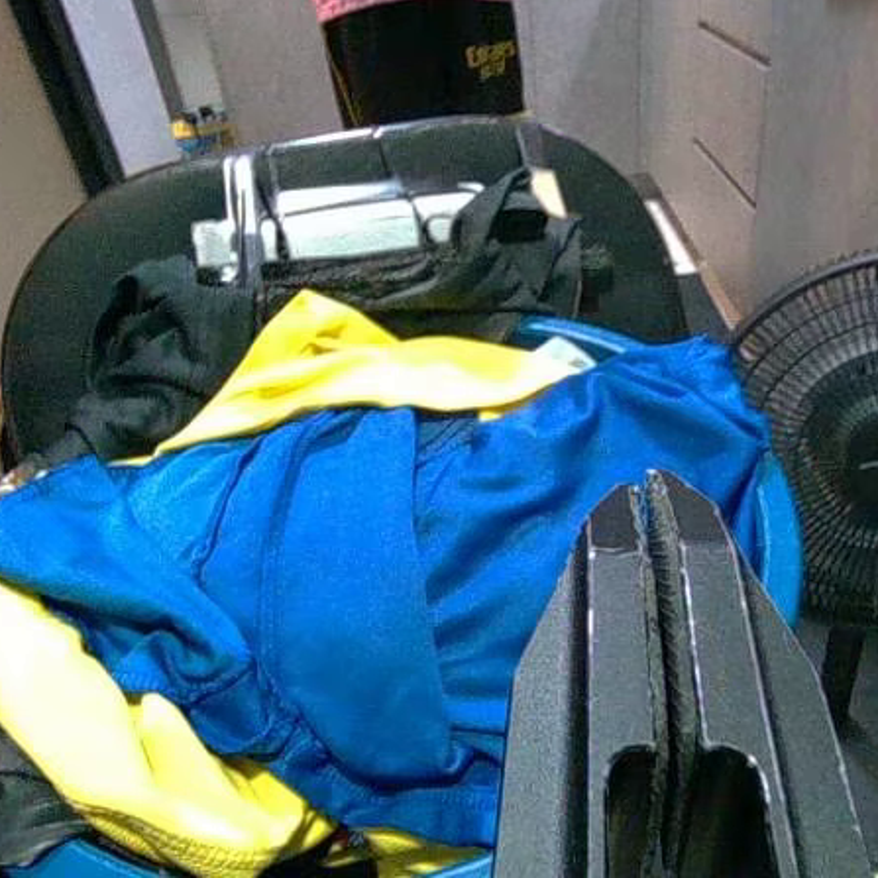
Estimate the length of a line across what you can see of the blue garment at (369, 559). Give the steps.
Actual size ≈ 16.6 cm
Edge pixels: (340, 410), (423, 832)
Apparent size = √((423 - 340)² + (832 - 410)²) = 430 px
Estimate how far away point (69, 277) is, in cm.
42.7
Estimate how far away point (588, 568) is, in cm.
8.7
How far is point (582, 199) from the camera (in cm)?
49.3
